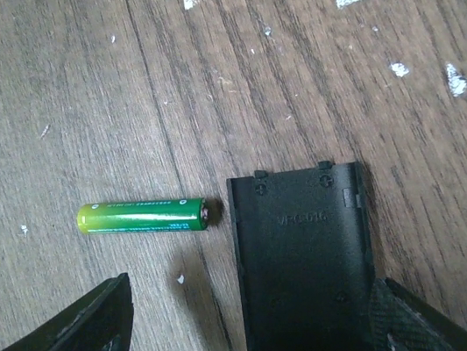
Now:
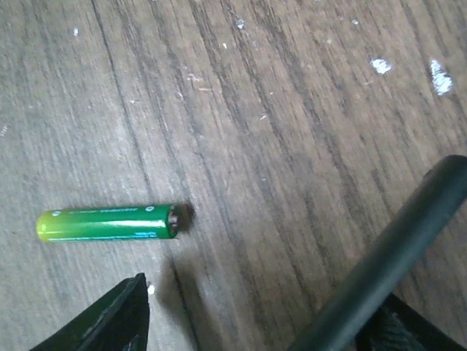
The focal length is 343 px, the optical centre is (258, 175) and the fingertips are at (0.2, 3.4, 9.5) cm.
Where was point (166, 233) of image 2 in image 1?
[198, 225]
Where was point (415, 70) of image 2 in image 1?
[432, 73]
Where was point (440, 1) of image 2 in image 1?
[455, 9]
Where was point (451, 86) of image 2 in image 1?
[466, 88]
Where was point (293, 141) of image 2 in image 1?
[317, 140]
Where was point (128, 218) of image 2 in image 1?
[162, 210]
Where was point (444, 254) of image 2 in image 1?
[460, 246]
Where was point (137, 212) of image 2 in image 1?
[171, 205]
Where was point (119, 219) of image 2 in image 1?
[154, 211]
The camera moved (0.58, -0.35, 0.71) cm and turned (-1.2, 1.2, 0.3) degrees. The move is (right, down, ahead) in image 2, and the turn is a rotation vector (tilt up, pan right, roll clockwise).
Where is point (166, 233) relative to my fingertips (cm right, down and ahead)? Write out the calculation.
Same point in image 1: (198, 225)
Lens distortion: small
With the camera's turn undone = (198, 225) rotated by (1.2, -1.2, -0.3) degrees = (191, 218)
Disparity in x = 191 - 166 = 25 px
Pixels from centre = 191 - 258 = -67 px
Depth = (focal length * move right - pixels from centre * move ahead) / disparity = (343 * 0.58 - (-67) * 0.71) / 25 = (198.94 - (-47.57)) / 25 = 246.51 / 25 = 9.9 cm
Right of the camera = (x - centre x) * depth / focal length = (166 - 258) * 9.9 / 343 = -2.7 cm
Down from the camera = (y - centre y) * depth / focal length = (233 - 175) * 9.9 / 343 = 1.7 cm
Offset = (right, down, depth) - fingertips = (-2.7, 1.7, 9.9) - (0.2, 3.4, 9.5) = (-2.9, -1.7, 0.4) cm
Would closing now pinch that exact spot? maybe
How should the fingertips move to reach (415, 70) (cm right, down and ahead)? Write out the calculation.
Same point in image 1: (432, 73)
Lens distortion: small
With the camera's turn undone = (432, 73) rotated by (1.2, -1.2, -0.3) degrees = (424, 65)
Disparity in x = 424 - 415 = 9 px, too small to triangulate
Depth by eye ≈ 9.6 cm
Right of the camera = (x - centre x) * depth / focal length = (415 - 258) * 9.6 / 343 = 4.4 cm
Down from the camera = (y - centre y) * depth / focal length = (70 - 175) * 9.6 / 343 = -2.9 cm
Offset = (right, down, depth) - fingertips = (4.4, -2.9, 9.6) - (0.2, 3.4, 9.5) = (4.2, -6.3, 0.1) cm
Would closing now pinch that exact spot? no
